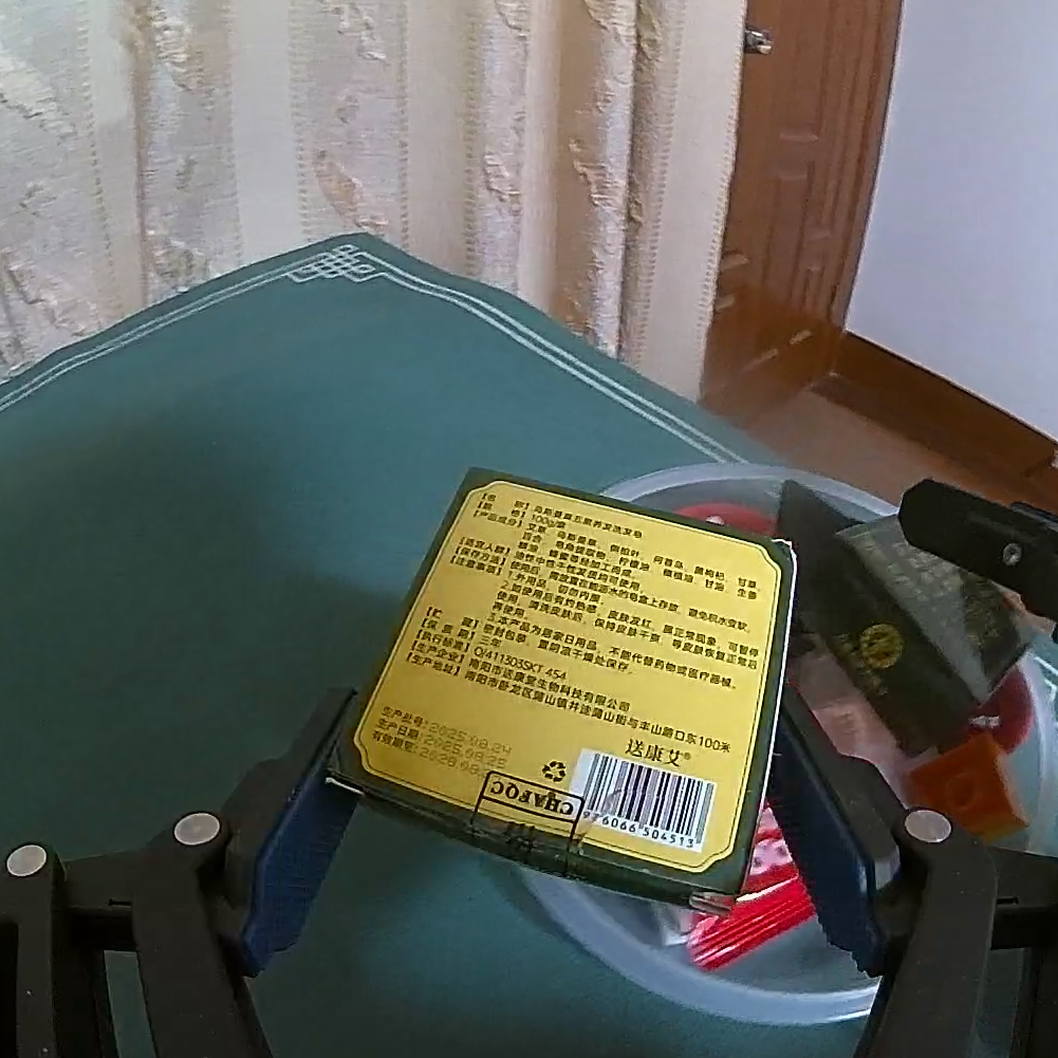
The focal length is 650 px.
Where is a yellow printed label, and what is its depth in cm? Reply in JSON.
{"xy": [576, 669], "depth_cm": 9.7}
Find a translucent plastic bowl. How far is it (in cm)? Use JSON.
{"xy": [794, 980], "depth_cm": 14.7}
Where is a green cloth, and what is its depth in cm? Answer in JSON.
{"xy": [95, 598], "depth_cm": 25.0}
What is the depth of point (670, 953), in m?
0.147
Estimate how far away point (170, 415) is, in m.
0.354
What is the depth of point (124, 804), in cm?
18.5
